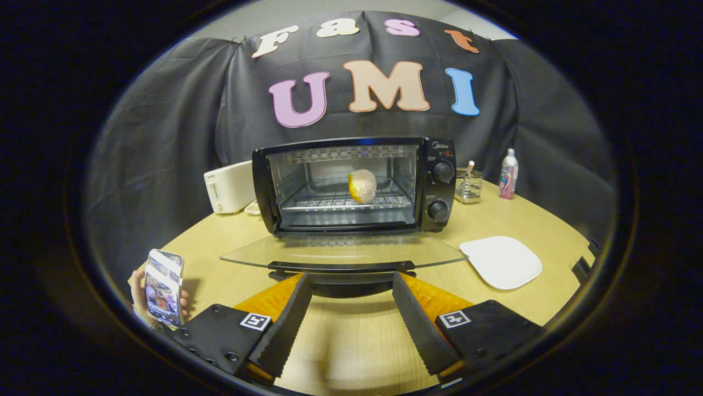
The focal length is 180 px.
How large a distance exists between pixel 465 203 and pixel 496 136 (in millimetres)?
566

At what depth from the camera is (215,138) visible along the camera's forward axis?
69.8 centimetres

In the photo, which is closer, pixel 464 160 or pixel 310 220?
pixel 310 220

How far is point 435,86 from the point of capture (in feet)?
1.851

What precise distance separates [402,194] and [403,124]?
487 mm

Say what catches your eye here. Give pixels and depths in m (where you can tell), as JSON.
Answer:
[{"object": "clear holder", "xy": [469, 185]}, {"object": "empty white plate", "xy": [500, 262], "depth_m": 0.209}, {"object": "white toaster", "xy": [229, 187], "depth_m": 0.455}, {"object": "bottle", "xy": [508, 174], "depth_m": 0.421}, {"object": "black toaster oven", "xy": [434, 190], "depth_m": 0.280}, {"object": "phone", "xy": [163, 287]}]

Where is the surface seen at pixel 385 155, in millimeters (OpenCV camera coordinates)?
(60, -112, 342)

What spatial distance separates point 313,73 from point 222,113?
0.563 meters

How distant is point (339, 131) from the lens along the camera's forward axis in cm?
70.3

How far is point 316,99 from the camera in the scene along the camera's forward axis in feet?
2.103

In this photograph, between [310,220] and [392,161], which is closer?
[310,220]

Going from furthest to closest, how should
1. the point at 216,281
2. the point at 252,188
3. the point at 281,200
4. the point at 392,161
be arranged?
the point at 252,188 > the point at 392,161 > the point at 281,200 > the point at 216,281

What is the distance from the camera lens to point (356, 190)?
0.288 m

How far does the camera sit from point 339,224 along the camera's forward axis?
0.324 metres

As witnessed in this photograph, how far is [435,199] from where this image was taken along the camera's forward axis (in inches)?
11.35

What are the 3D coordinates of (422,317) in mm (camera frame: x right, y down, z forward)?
(35, 69, 73)

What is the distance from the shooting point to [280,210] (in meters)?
0.322

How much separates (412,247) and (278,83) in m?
0.954
